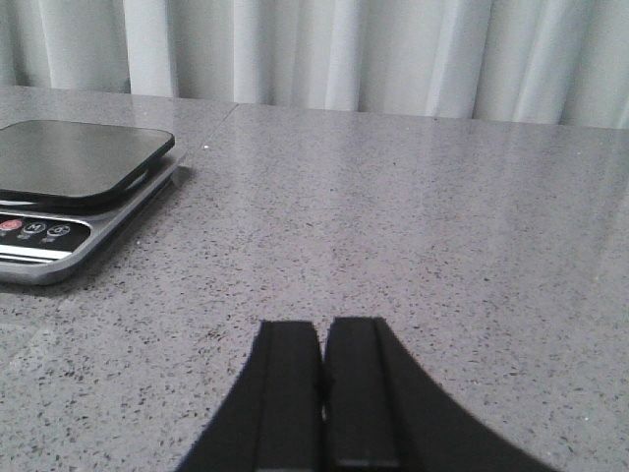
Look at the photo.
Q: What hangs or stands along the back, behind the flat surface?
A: White vertical folds, like a curtain
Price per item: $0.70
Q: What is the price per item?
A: $0.70
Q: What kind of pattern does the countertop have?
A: Small dark speckles
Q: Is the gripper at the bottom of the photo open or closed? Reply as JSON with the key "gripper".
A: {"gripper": "closed"}
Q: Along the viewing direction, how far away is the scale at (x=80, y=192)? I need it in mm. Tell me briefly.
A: Approximately 301 millimeters.
